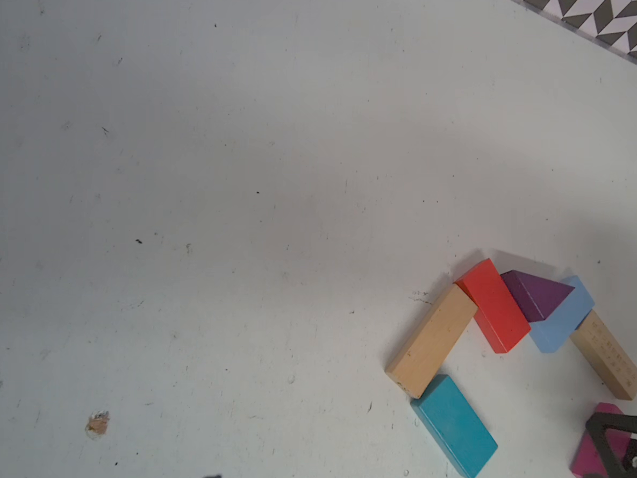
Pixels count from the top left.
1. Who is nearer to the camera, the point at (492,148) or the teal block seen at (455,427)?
teal block seen at (455,427)
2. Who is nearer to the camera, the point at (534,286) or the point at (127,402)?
point at (127,402)
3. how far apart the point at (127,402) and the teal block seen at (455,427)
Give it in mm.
191
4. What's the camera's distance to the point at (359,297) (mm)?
242
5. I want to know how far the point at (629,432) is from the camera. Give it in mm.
230
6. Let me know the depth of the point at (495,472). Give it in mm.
230
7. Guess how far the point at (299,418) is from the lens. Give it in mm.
213
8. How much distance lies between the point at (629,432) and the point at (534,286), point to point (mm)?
126
